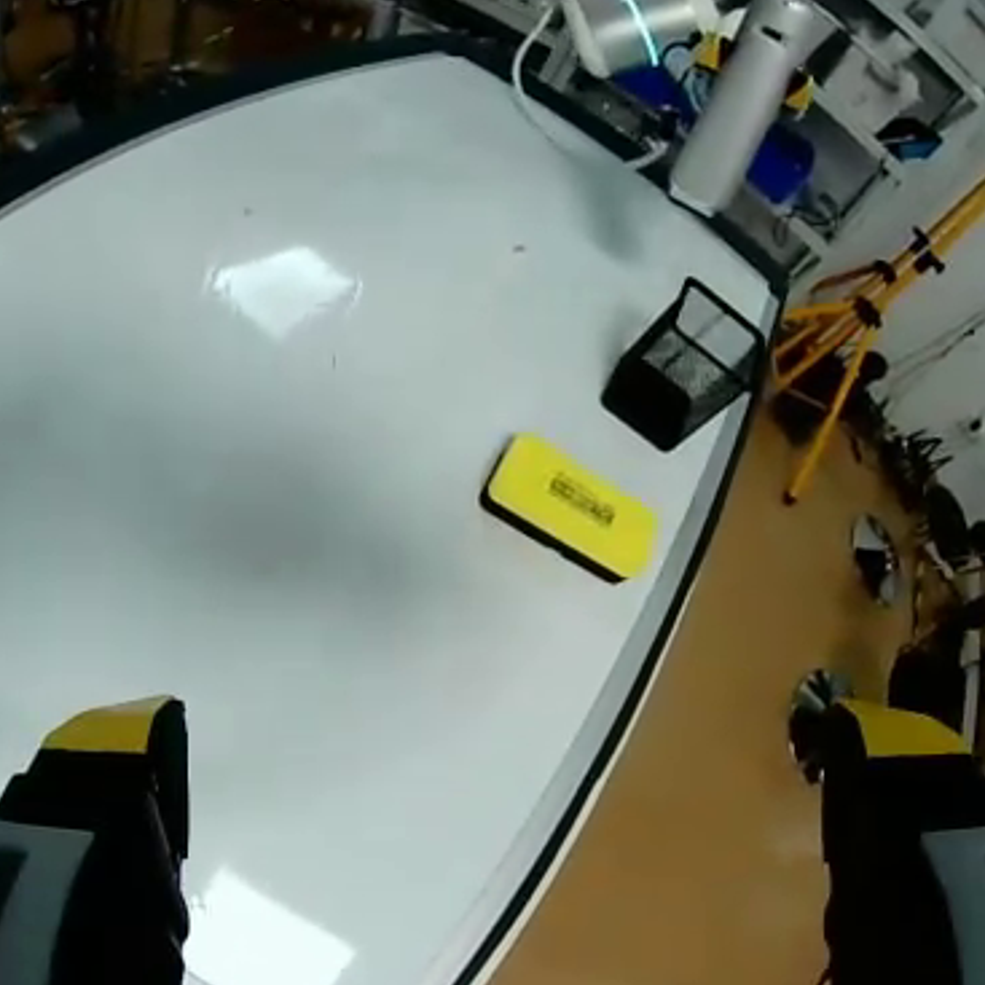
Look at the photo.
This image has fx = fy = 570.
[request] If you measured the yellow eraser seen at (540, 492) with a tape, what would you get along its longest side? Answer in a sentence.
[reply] I'd put the yellow eraser seen at (540, 492) at 11.2 centimeters.
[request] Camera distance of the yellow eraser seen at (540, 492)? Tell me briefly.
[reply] Somewhere near 33.5 centimeters.
